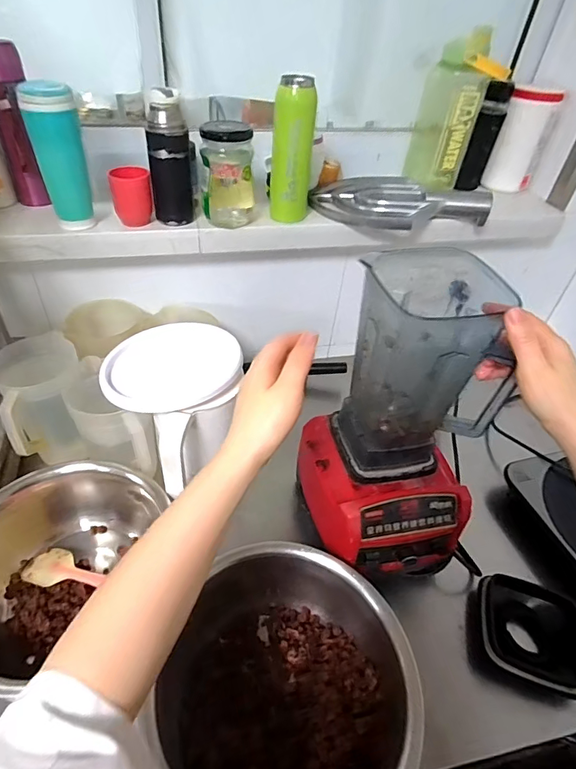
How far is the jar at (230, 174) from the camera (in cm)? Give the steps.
Endpoints: (227, 120), (230, 229)
Actual size: about 18.3 cm
Apparent size = sqrt((230 - 227)^2 + (229 - 120)^2) = 109 px
Focal length: about 430 px
Distance = focal length * actual size / apparent size = 430 * 18.3 / 109 = 72.2 cm
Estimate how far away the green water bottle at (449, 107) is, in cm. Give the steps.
Endpoints: (491, 26), (413, 182)
Actual size: about 34.1 cm
Apparent size = sqrt((491 - 413)^2 + (182 - 26)^2) = 174 px
Distance = focal length * actual size / apparent size = 430 * 34.1 / 174 = 84.3 cm
